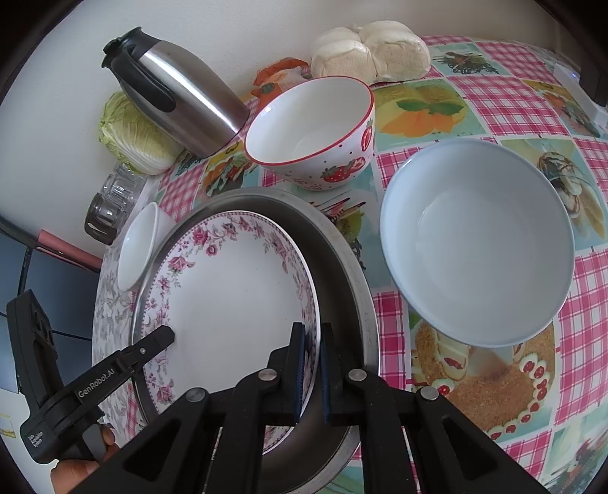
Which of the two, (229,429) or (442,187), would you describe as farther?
(442,187)

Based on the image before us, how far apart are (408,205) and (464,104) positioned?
17.6cm

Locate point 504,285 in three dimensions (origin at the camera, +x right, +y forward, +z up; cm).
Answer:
(11.0, 9.7, -1.0)

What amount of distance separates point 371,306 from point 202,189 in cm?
29.4

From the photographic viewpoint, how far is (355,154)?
15.1cm

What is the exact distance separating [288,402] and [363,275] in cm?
6.3

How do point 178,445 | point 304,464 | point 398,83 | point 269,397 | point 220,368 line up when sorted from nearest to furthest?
1. point 178,445
2. point 269,397
3. point 304,464
4. point 220,368
5. point 398,83

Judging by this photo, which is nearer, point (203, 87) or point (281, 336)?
point (281, 336)

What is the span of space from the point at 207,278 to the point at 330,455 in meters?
0.162

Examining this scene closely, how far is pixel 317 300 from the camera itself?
0.379ft

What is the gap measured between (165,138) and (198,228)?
0.311m

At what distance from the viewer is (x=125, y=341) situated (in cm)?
30.4

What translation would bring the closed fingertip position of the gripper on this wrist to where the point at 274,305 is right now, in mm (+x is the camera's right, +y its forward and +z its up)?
(-23, 20, 12)

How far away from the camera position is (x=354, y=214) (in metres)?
0.180

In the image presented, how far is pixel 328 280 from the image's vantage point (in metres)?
0.115

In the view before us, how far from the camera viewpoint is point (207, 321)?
177mm

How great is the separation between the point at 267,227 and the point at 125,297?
380mm

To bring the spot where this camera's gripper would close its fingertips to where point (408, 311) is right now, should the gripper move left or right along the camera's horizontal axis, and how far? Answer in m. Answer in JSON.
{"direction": "right", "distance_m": 0.065}

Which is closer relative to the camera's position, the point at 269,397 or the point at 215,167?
the point at 269,397

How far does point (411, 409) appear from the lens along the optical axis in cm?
6.3

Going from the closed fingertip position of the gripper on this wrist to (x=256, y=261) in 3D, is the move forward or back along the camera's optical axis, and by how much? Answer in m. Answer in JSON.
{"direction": "forward", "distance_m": 0.036}

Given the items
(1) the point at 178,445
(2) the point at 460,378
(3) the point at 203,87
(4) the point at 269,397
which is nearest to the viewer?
(1) the point at 178,445

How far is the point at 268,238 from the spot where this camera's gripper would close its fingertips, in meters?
0.067

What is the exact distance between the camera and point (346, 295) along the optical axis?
107 millimetres

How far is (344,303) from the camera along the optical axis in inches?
4.23

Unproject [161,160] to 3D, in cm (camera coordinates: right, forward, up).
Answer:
(-28.4, 35.3, 20.8)

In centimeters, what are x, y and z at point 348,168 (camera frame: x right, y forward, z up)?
(3.0, 16.3, 7.5)
